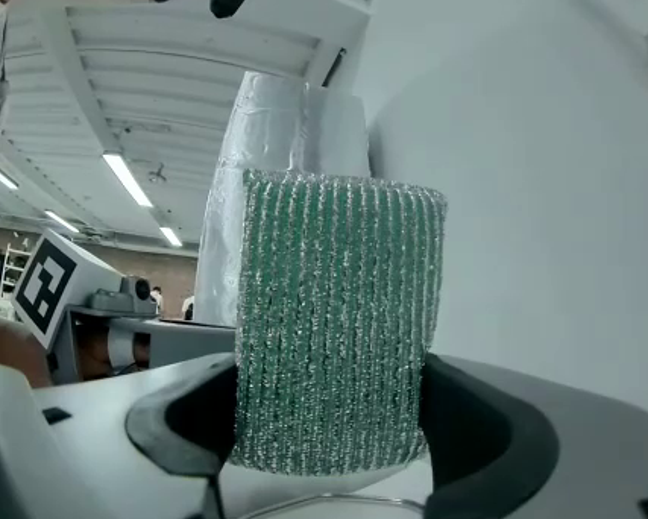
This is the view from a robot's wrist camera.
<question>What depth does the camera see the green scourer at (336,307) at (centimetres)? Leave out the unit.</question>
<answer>10</answer>
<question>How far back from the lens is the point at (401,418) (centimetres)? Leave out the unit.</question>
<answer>10</answer>
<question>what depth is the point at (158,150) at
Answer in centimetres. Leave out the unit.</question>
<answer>198</answer>
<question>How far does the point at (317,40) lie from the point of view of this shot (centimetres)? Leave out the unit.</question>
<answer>110</answer>
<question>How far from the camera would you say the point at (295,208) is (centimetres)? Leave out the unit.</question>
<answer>10</answer>
